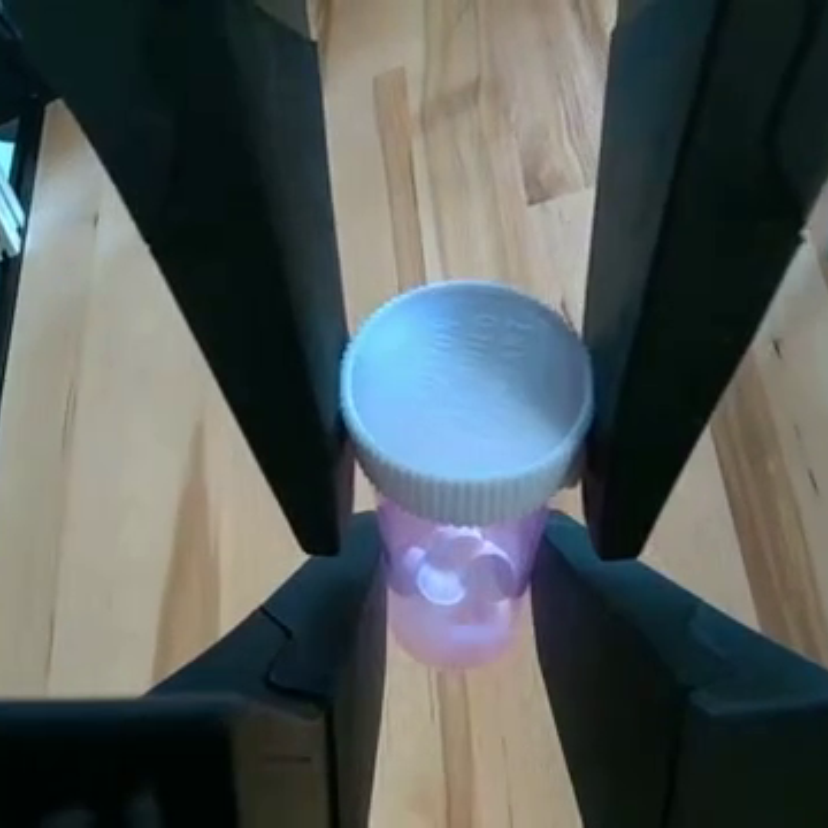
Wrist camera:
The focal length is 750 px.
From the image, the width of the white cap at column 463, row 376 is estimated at 1 inch.
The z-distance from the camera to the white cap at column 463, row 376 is 3 inches.
